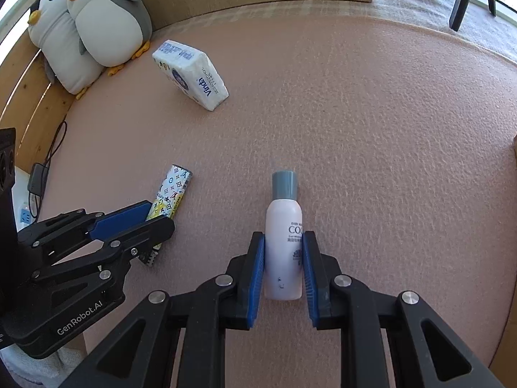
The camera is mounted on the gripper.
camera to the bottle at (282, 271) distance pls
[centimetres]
Estimated at 10.1 cm.
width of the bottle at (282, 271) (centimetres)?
Approximately 1.8 cm.
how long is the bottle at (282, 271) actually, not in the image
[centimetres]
close to 6.9 cm
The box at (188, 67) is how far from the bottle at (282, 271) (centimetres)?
Just about 14.6 cm.
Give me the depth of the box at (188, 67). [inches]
About 5.3 in from the camera.
